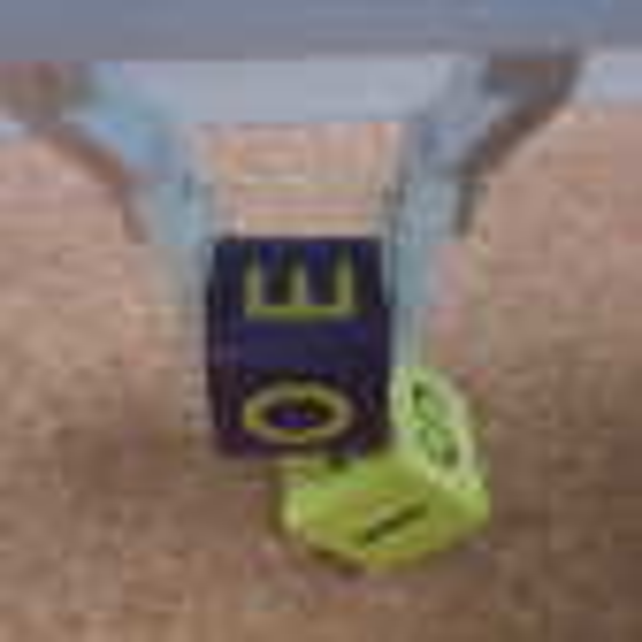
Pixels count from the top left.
So how far away from us is the yellow block in this picture in millimeters? Use a full sentence. It may not be in the frame, in which case answer "n/a".
Looking through the camera, the yellow block is about 178mm away.
What's the depth to point <210, 615> in millimeters? Use a full sentence.
Along the camera's viewing axis, point <210, 615> is 194mm out.
